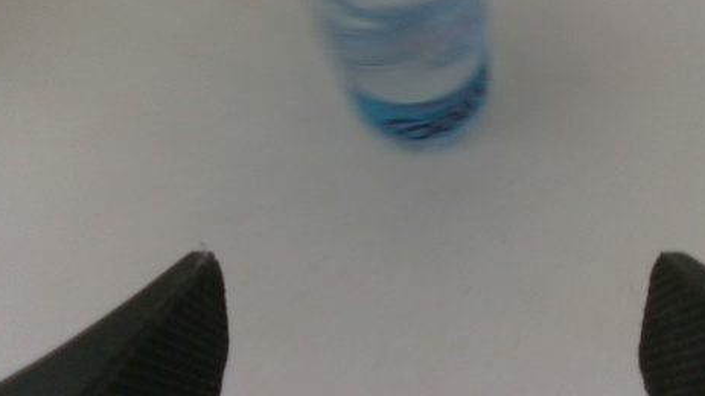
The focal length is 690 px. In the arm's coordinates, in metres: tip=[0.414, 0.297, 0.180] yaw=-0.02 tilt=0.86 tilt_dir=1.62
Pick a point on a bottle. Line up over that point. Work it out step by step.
Bottle: pixel (404, 15)
Spot straight below the gripper: below the picture
Offset right in the picture ~ -0.008 m
Offset up in the picture ~ 0.110 m
Picture right, in the arm's axes = (cos(yaw), sin(yaw)) = (cos(-0.02), sin(-0.02)) = (1.000, -0.020)
Picture up, in the arm's axes = (-sin(yaw), cos(yaw)) = (0.020, 1.000)
Move = offset right * picture right + offset up * picture up = -0.008 * (1.000, -0.020) + 0.110 * (0.020, 1.000) = (-0.006, 0.110) m
New position = tip + move = (0.414, 0.297) + (-0.006, 0.110) = (0.408, 0.407) m
Distance to move = sqrt((-0.006)**2 + 0.110**2) = 0.110 m
Lined up already (within 0.02 m)? 0.110 >= 0.02, so no
